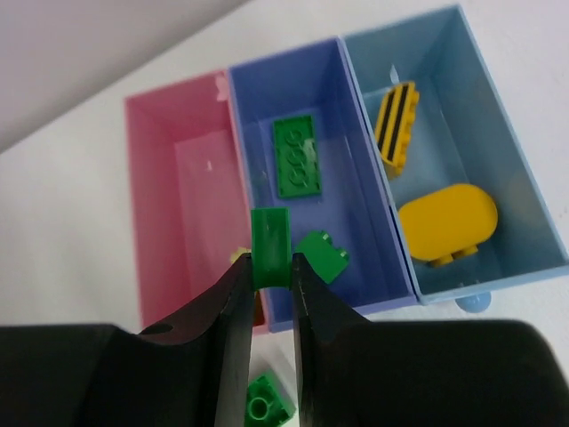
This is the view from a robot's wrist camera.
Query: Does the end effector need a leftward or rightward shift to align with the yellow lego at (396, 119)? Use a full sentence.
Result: To line up with the yellow lego at (396, 119), the gripper must shift right.
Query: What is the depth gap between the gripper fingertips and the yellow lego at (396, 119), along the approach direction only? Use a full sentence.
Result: The fingertips would draw even with the yellow lego at (396, 119) after a forward move of 12.0 centimeters.
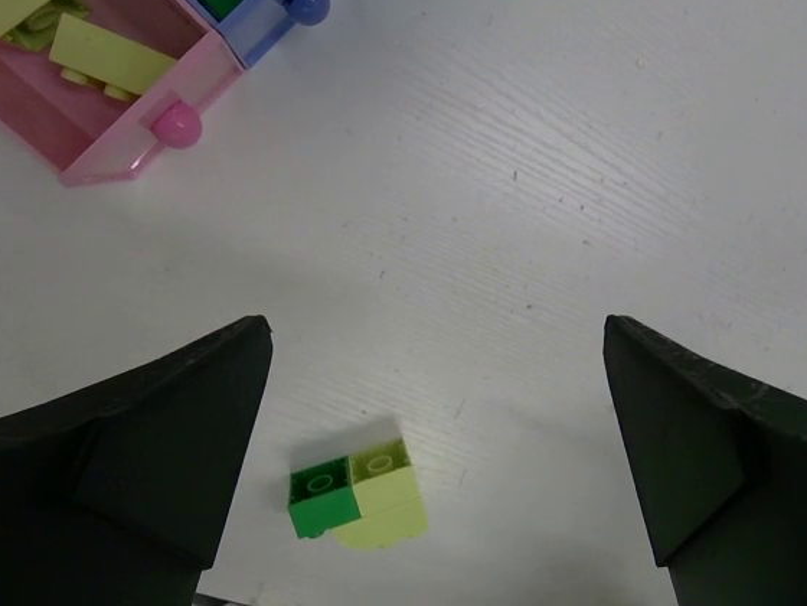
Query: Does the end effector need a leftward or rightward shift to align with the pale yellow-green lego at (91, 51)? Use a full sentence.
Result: To line up with the pale yellow-green lego at (91, 51), the gripper must shift left.
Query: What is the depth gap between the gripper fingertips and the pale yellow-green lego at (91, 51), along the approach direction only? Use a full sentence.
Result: The fingertips would draw even with the pale yellow-green lego at (91, 51) after a forward move of 12.1 centimeters.
